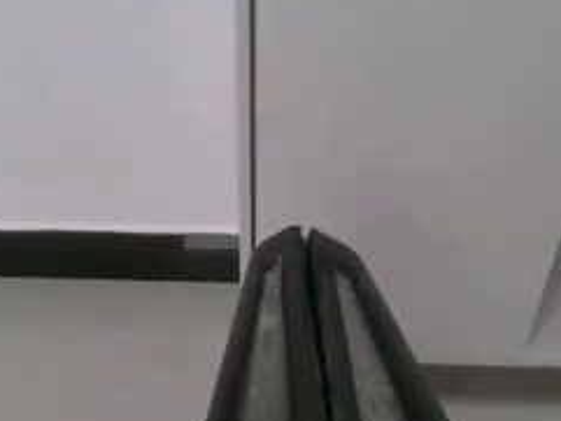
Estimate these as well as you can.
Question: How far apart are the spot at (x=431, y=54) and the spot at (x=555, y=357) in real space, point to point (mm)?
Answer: They're about 267 millimetres apart.

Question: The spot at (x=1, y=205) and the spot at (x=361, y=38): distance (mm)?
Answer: approx 466 millimetres

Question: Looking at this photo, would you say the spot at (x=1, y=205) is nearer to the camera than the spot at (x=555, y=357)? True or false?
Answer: False

